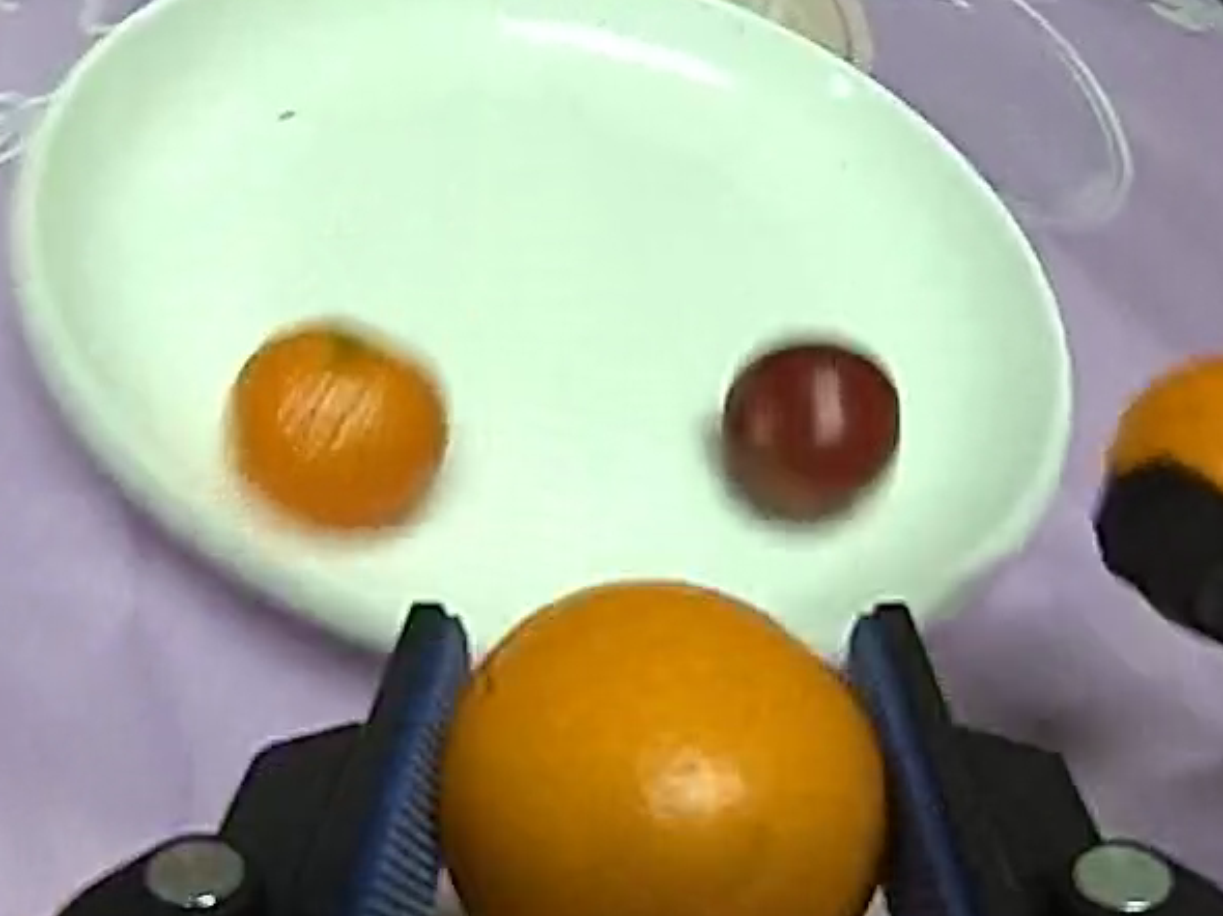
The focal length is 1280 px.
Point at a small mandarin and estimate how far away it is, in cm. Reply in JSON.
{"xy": [338, 427], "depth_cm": 22.3}
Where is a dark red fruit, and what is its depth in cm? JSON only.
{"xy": [811, 427], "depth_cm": 25.4}
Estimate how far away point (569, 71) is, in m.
0.37
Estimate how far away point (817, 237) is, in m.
0.35
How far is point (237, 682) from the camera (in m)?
0.21
